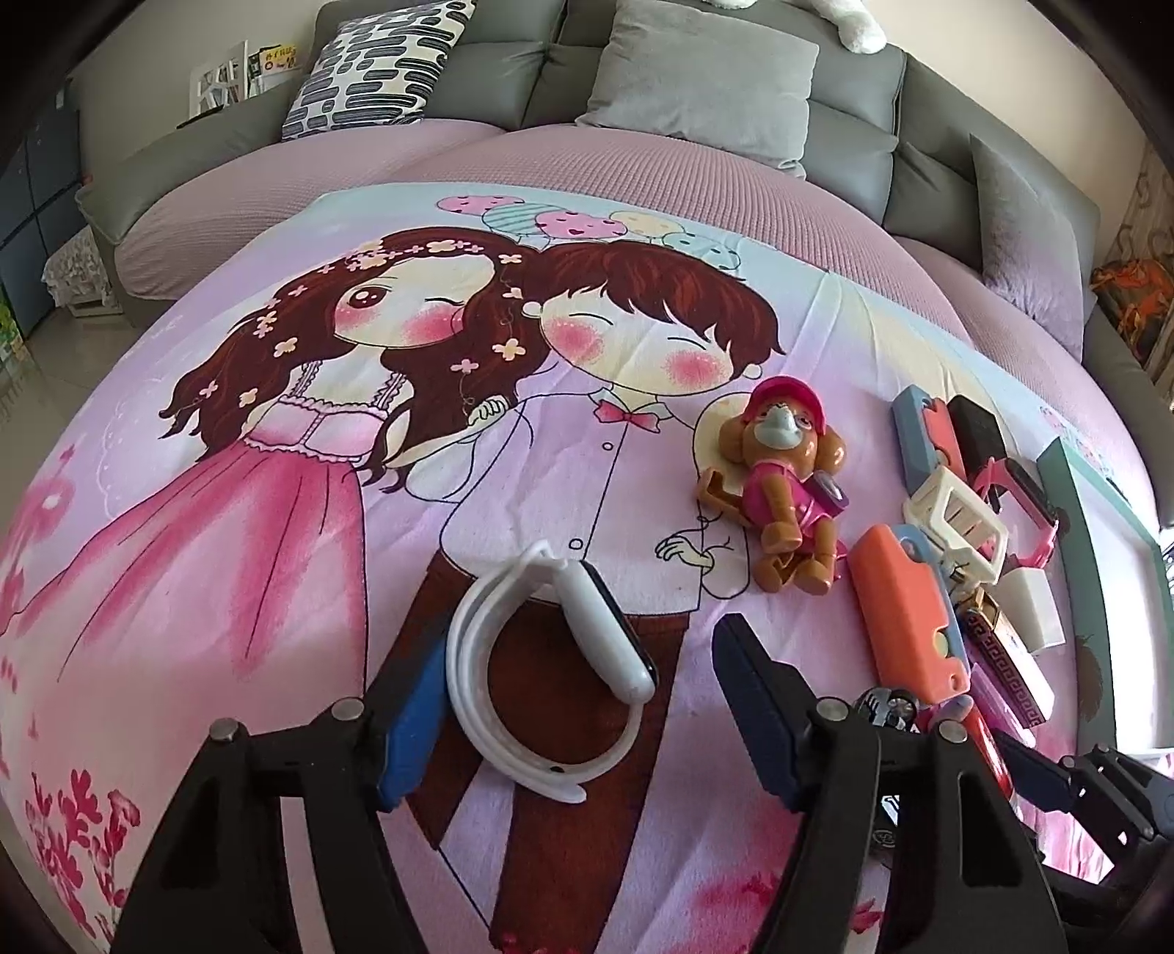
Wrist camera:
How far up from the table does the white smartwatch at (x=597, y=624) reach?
Around 0.028 m.
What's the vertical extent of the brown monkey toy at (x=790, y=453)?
Around 0.031 m.
